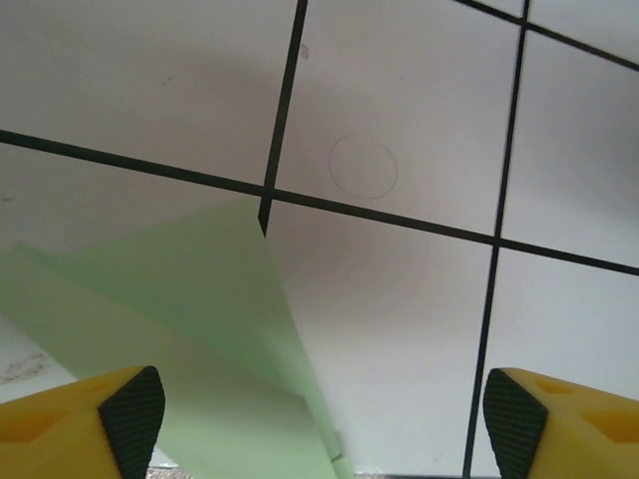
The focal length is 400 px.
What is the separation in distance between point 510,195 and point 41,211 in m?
0.179

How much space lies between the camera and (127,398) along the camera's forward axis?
8.0 cm

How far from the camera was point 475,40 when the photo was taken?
16.9 cm

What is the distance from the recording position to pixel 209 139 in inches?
5.47

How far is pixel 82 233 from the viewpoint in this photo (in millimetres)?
127

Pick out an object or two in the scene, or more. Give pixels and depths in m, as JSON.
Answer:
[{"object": "paper plane", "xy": [189, 329], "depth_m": 0.135}]

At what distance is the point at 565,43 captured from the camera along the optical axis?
182 mm

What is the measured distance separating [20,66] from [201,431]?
0.133 m

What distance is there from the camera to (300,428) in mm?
144

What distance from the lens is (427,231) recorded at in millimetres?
160

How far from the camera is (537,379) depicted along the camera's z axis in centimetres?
8.1

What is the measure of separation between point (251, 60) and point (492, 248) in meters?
0.123

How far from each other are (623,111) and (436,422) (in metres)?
0.173

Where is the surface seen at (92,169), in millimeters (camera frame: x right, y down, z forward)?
(-74, -24, 129)

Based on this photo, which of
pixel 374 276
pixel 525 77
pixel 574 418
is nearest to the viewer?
pixel 574 418

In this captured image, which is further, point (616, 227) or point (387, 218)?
point (616, 227)

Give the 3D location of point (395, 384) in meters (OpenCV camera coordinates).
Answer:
(0.031, 0.056, 0.154)

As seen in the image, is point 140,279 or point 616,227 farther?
point 616,227
